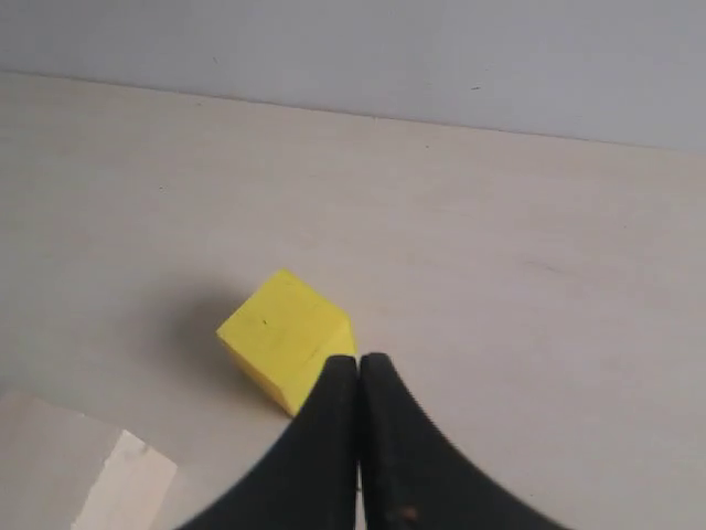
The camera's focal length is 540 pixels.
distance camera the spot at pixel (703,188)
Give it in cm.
43.5 centimetres from the camera.
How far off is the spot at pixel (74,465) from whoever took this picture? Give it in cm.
Close to 27.6 centimetres.
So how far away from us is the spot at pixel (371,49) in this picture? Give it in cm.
Roughly 46.1 centimetres from the viewpoint.
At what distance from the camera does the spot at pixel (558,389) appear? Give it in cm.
Close to 35.6 centimetres.
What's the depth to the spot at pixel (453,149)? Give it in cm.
Approximately 48.8 centimetres.
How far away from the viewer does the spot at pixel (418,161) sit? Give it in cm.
It's 48.5 centimetres away.
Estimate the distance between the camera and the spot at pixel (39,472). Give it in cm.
I'd estimate 27.5 centimetres.
